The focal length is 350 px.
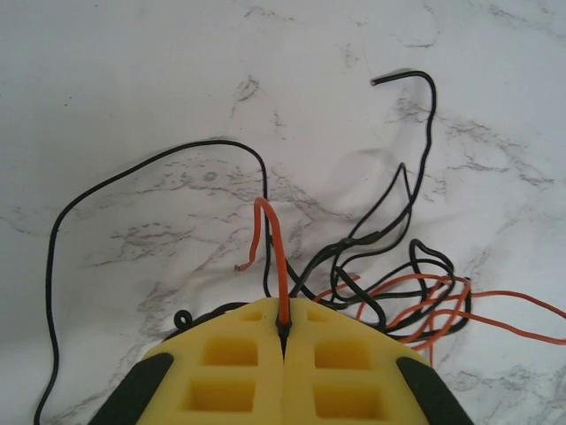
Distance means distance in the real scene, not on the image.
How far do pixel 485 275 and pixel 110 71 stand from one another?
220 millimetres

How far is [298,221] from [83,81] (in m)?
0.11

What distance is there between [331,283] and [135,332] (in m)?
0.09

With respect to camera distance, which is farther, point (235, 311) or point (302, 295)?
point (302, 295)

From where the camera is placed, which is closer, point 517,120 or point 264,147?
point 264,147

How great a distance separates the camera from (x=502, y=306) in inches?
8.00

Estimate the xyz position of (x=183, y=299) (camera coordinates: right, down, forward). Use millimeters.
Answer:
(-42, 37, 147)

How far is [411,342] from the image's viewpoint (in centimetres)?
17.2

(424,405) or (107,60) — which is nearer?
(424,405)

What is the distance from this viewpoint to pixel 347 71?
176mm

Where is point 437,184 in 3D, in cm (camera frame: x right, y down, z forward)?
(8.7, -1.5, 19.1)

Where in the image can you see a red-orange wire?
[282, 266]

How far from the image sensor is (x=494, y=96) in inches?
8.16

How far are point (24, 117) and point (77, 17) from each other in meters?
0.05

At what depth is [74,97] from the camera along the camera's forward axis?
0.447ft

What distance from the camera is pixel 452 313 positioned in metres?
0.18

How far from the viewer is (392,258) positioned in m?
0.18

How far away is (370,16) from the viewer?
181 millimetres
